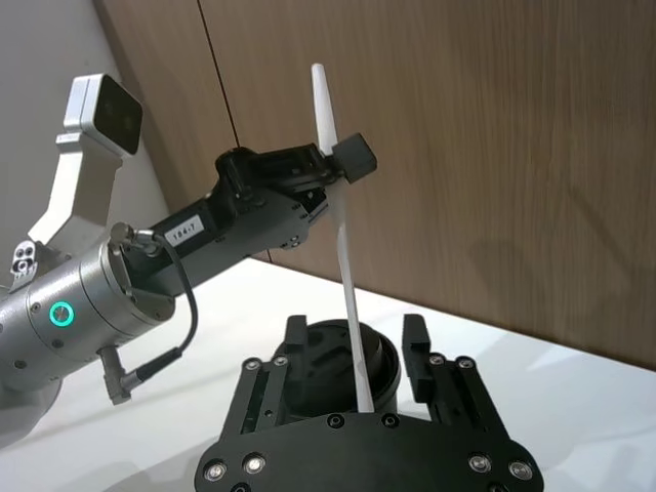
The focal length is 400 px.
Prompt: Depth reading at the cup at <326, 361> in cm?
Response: 25.0 cm.

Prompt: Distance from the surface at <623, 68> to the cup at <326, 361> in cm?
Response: 26.3 cm.

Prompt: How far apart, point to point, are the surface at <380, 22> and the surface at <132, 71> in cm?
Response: 56.7 cm.

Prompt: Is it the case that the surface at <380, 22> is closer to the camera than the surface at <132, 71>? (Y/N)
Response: Y.

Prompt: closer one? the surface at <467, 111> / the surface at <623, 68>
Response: The surface at <623, 68>.

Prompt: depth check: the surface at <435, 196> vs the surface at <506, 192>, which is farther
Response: The surface at <435, 196>.

